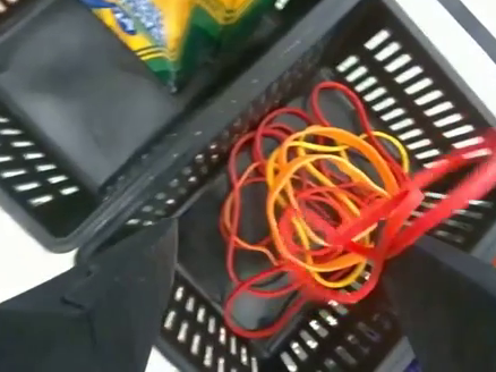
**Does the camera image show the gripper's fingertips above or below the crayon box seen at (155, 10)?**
below

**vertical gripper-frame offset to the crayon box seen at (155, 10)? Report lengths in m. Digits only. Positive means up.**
0.06

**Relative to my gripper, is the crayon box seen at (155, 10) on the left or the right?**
left

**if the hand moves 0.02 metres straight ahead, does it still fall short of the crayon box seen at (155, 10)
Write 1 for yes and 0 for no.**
1

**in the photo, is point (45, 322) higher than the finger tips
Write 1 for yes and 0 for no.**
0

